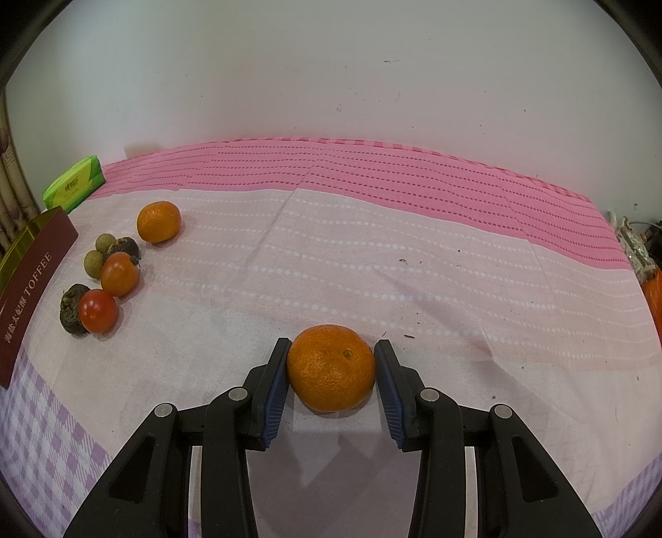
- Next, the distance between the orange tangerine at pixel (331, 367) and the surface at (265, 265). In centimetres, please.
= 9.5
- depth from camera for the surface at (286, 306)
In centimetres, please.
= 14.6
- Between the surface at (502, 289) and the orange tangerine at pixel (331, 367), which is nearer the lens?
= orange tangerine at pixel (331, 367)
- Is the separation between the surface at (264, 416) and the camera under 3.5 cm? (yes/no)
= no
